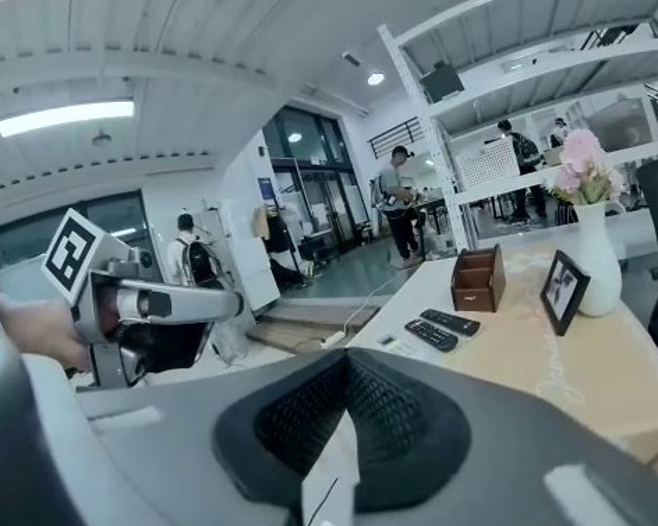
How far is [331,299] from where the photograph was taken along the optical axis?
247.9 cm

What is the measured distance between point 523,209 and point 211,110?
190.20 inches

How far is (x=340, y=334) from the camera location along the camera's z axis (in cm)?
187.4

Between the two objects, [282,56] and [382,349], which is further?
[282,56]

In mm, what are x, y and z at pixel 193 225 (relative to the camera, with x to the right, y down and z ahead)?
(-1791, -464, 2530)

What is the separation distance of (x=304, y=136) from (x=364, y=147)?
2001 millimetres

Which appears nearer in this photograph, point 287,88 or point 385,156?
point 287,88

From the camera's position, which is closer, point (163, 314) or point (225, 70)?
point (163, 314)

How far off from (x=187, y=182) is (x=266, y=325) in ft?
8.05

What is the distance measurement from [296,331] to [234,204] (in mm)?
2177

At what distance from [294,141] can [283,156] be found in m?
0.64

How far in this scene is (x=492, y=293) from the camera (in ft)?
1.26

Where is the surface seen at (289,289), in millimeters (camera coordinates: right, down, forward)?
(-682, 455, 3619)

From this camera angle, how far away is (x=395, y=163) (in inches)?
93.68

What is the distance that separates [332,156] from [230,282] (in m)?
4.45

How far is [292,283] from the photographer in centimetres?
369.4

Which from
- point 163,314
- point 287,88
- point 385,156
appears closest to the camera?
point 163,314

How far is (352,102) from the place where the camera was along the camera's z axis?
16.919 ft

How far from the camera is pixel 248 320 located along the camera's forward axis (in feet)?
9.63

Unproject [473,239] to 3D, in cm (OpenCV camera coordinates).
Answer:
(98.8, -15.1, 125.6)

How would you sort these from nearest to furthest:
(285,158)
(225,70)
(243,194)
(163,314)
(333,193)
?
(163,314) < (225,70) < (243,194) < (285,158) < (333,193)

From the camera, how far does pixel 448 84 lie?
0.65 metres

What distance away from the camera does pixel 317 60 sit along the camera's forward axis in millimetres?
1530
